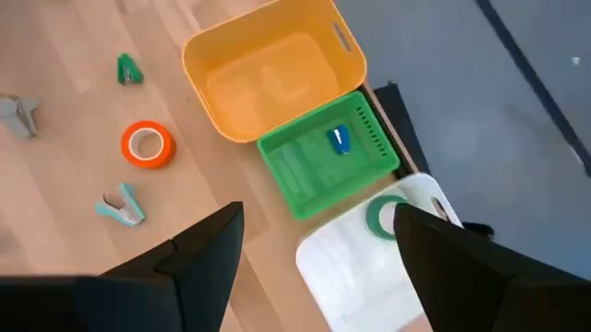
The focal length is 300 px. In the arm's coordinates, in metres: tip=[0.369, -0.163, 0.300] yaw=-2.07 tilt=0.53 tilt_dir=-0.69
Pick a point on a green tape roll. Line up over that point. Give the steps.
Green tape roll: at (383, 217)
Where the gripper would land: (276, 214)
Gap right in the picture ≈ 0.142 m
Gap up in the picture ≈ -0.003 m
Picture right, in the arm's axes = (cos(yaw), sin(yaw)) = (cos(-2.07), sin(-2.07)) = (-0.479, -0.878)
Picture up, in the arm's axes = (-sin(yaw), cos(yaw)) = (0.878, -0.479)
Move = gap right × picture right + gap up × picture up = 0.142 × (-0.479, -0.878) + (-0.003) × (0.878, -0.479) = (-0.071, -0.123) m
New position = tip + move = (0.369, -0.163) + (-0.071, -0.123) = (0.298, -0.286) m
Length of the move = √((-0.071)² + (-0.123)²) = 0.142 m
Already lined up (within 0.02 m)? 0.142 ≥ 0.02, so no
